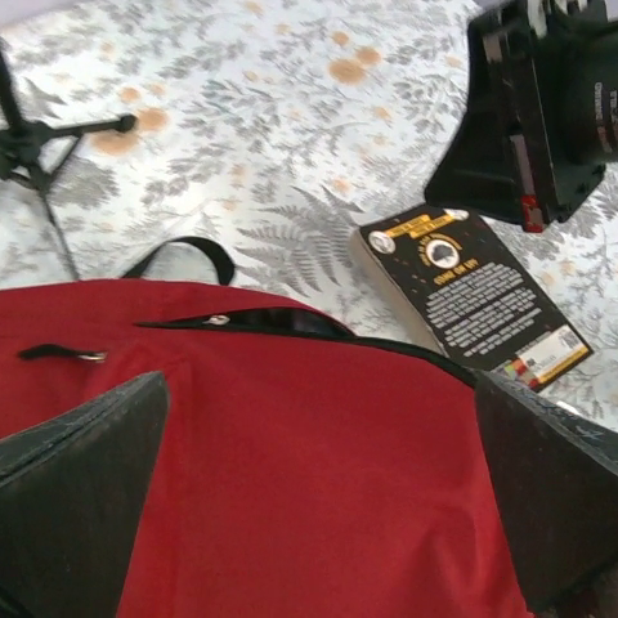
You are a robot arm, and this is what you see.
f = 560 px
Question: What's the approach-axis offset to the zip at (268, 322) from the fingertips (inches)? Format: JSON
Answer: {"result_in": 6}

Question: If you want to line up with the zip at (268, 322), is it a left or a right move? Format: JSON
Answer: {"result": "left"}

